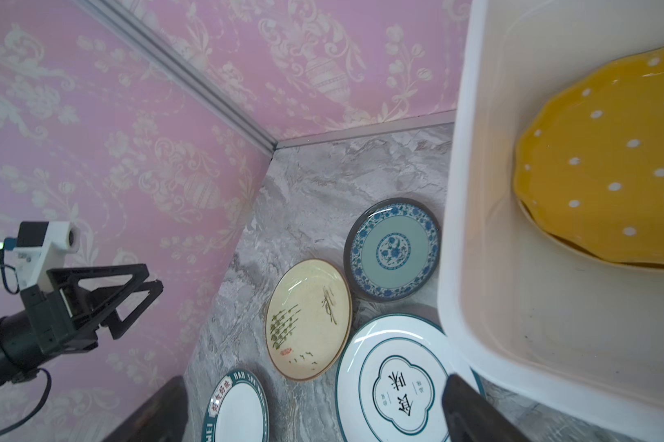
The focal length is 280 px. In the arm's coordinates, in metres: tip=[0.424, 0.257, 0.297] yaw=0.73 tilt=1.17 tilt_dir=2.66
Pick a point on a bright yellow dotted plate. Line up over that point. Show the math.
Bright yellow dotted plate: pixel (614, 165)
Going straight down, the gripper lands at: (485, 410)
Error right in the picture ~ 0.172 m
Error up in the picture ~ 0.177 m
Picture right, in the arm's axes = (cos(yaw), sin(yaw)) = (cos(0.73), sin(0.73)) = (0.745, 0.667)
Picture up, in the arm's axes = (-sin(yaw), cos(yaw)) = (-0.667, 0.745)
Move = error right * picture right + error up * picture up = 0.172 * (0.745, 0.667) + 0.177 * (-0.667, 0.745) = (0.010, 0.247) m
Target = tip + move = (0.424, 0.257) + (0.010, 0.247) = (0.434, 0.504) m
Distance to move = sqrt(0.010**2 + 0.247**2) = 0.247 m
Lined up already (within 0.02 m)? 0.247 >= 0.02, so no
